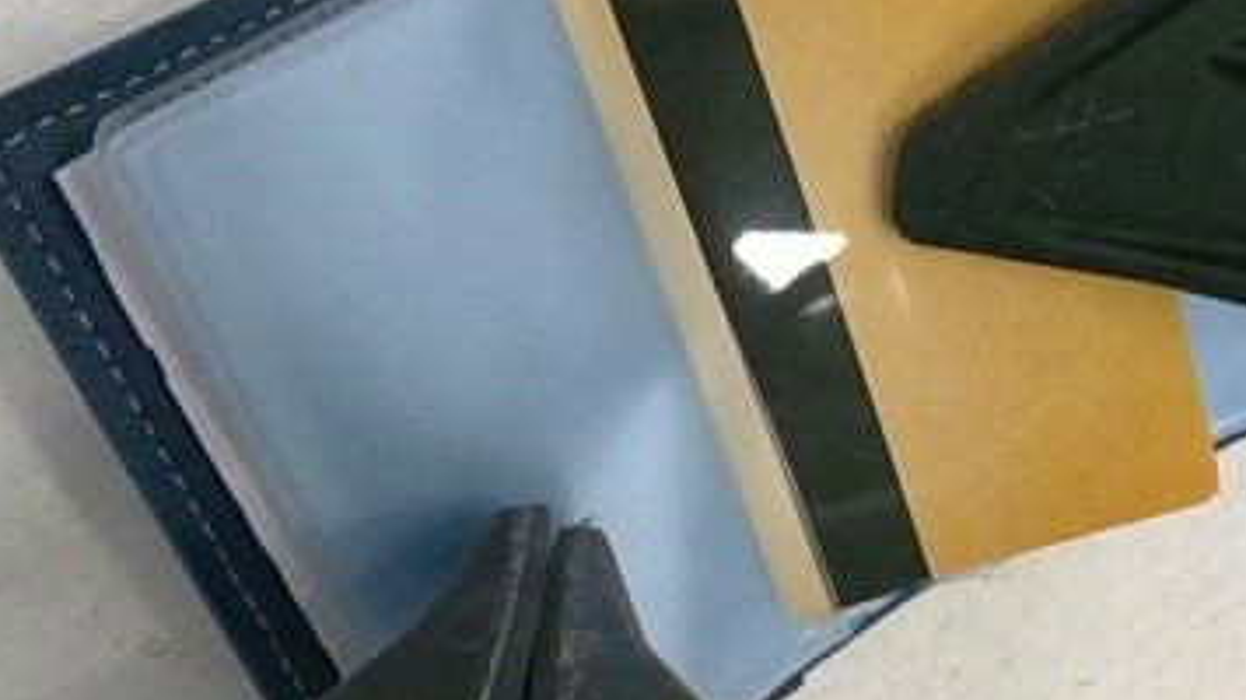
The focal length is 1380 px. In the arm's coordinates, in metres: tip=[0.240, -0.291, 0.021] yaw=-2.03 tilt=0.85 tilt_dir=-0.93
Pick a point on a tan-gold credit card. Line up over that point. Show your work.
Tan-gold credit card: pixel (932, 411)
Going straight down, the gripper lands at: (517, 534)
Offset right in the picture: about 0.042 m
Offset up in the picture: about 0.015 m
Picture right, in the arm's axes = (cos(yaw), sin(yaw)) = (cos(-2.03), sin(-2.03)) = (-0.443, -0.896)
Picture up, in the arm's axes = (-sin(yaw), cos(yaw)) = (0.896, -0.443)
Move = offset right * picture right + offset up * picture up = 0.042 * (-0.443, -0.896) + 0.015 * (0.896, -0.443) = (-0.005, -0.044) m
New position = tip + move = (0.240, -0.291) + (-0.005, -0.044) = (0.235, -0.335) m
Distance to move = sqrt((-0.005)^2 + (-0.044)^2) = 0.044 m
Lined up to begin with (within 0.02 m)? 0.044 >= 0.02, so no
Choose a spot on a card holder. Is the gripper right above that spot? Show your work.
Card holder: pixel (15, 148)
Going straight down, the gripper lands at: (517, 534)
Offset right in the picture: about -0.051 m
Offset up in the picture: about 0.043 m
Picture right, in the arm's axes = (cos(yaw), sin(yaw)) = (cos(-2.03), sin(-2.03)) = (-0.443, -0.896)
Picture up, in the arm's axes = (-sin(yaw), cos(yaw)) = (0.896, -0.443)
Move = offset right * picture right + offset up * picture up = -0.051 * (-0.443, -0.896) + 0.043 * (0.896, -0.443) = (0.061, 0.027) m
New position = tip + move = (0.240, -0.291) + (0.061, 0.027) = (0.301, -0.264) m
Distance to move = sqrt(0.061^2 + 0.027^2) = 0.067 m
Lined up (within 0.02 m)? 0.067 >= 0.02, so no
